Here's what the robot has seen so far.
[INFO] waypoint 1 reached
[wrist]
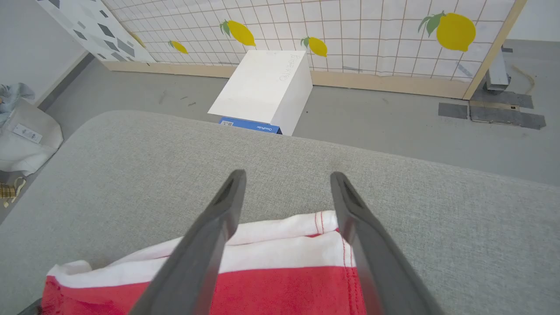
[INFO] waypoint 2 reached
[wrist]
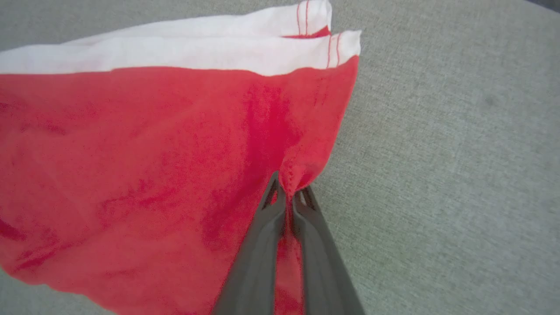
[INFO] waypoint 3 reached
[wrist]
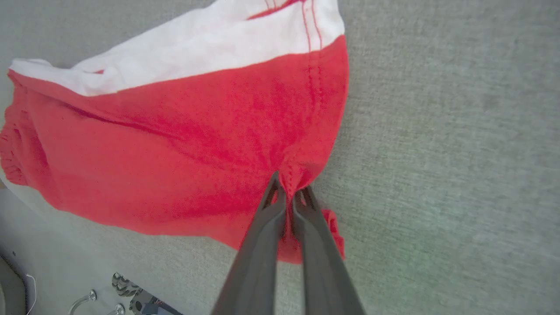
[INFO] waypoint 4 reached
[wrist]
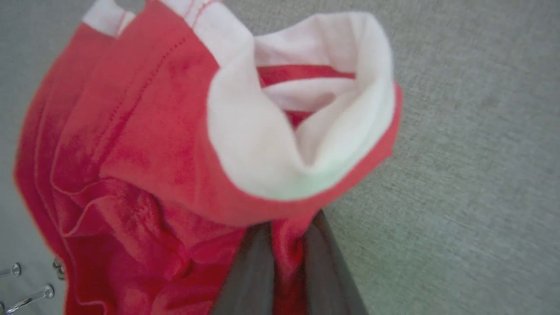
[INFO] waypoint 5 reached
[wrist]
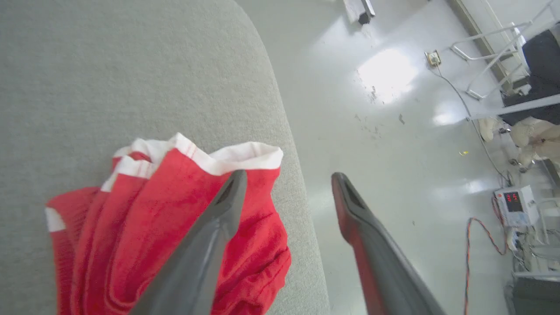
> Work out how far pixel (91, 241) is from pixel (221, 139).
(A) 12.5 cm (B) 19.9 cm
A
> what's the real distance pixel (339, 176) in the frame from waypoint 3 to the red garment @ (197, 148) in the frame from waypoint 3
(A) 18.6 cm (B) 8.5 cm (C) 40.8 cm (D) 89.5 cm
B
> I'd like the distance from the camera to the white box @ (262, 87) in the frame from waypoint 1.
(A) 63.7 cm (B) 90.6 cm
A
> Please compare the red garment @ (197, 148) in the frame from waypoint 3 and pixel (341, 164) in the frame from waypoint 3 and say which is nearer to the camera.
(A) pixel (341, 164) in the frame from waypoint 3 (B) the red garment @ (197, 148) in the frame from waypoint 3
A
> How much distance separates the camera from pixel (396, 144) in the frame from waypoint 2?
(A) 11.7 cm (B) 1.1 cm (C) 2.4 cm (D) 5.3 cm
A
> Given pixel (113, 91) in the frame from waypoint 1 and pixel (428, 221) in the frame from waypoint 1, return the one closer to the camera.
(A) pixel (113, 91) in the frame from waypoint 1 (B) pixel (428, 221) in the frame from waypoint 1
B
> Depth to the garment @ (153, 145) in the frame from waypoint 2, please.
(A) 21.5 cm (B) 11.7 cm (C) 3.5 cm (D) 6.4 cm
B
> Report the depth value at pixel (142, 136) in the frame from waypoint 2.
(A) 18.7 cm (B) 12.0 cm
B
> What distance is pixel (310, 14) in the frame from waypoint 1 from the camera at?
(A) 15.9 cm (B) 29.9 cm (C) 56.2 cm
C
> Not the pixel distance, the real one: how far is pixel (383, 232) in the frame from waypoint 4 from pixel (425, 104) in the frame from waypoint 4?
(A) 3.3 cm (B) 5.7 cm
B
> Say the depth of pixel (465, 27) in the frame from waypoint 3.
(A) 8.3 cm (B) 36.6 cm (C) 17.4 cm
A
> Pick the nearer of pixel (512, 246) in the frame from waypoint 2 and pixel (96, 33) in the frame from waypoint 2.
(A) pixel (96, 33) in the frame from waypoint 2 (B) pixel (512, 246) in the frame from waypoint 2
B
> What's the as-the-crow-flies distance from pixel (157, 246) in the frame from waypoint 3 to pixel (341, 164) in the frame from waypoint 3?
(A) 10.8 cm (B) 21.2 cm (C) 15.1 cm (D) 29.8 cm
C
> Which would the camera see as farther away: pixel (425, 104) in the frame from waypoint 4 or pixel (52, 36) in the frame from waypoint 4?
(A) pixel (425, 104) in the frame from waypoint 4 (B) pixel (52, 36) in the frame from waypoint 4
B
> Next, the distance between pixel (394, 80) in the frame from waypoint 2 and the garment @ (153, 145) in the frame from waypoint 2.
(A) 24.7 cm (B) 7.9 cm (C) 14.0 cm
C
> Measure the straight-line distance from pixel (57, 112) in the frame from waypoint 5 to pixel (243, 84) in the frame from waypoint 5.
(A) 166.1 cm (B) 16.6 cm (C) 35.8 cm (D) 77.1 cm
B
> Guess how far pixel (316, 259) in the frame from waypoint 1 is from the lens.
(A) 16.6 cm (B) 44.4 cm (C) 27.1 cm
A
